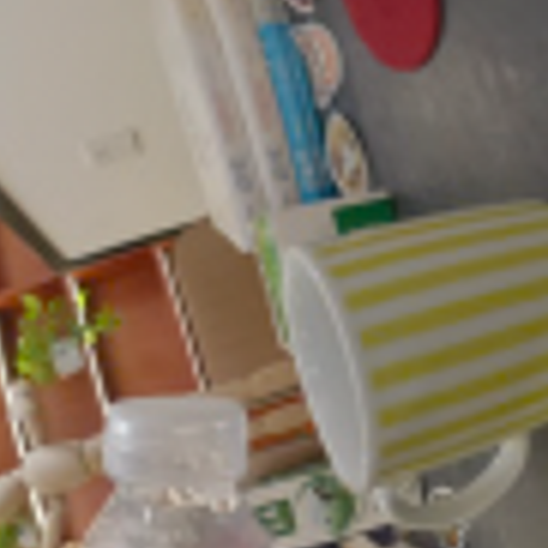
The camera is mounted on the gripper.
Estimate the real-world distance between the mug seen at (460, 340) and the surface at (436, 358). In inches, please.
0.4 in.

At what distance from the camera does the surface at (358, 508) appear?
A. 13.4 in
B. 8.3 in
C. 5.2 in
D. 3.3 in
A

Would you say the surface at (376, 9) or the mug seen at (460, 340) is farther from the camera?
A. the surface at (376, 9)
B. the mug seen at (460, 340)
A

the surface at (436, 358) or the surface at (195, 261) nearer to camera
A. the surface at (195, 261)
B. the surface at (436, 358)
B

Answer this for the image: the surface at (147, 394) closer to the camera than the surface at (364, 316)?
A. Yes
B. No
B

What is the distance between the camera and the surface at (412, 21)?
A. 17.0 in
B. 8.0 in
B

